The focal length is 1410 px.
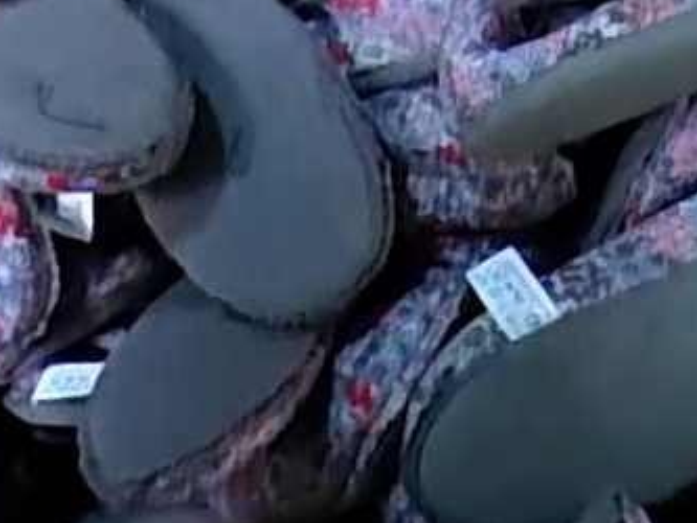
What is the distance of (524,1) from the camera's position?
1.690 ft

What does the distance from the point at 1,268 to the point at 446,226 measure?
16.9cm

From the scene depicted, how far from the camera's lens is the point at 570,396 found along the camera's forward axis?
0.49 metres

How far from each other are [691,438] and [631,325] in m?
0.06

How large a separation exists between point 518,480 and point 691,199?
4.83 inches

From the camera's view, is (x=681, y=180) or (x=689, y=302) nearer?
(x=689, y=302)

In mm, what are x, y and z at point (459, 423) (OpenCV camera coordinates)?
(40, 59, 508)

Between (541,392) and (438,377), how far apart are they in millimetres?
38

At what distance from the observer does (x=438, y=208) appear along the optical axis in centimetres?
55.7

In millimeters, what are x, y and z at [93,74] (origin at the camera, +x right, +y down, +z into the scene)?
(-85, -63, 488)

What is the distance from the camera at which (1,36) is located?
505 mm

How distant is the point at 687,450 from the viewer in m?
0.52

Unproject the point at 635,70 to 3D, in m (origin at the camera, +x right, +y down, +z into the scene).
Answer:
(0.102, -0.068, 0.494)

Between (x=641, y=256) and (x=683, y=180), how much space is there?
0.05m

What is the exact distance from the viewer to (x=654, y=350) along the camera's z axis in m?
0.48

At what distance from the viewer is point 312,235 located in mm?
510

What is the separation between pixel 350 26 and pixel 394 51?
0.083 ft

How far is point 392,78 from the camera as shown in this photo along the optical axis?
0.55 metres

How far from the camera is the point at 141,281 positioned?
591 mm
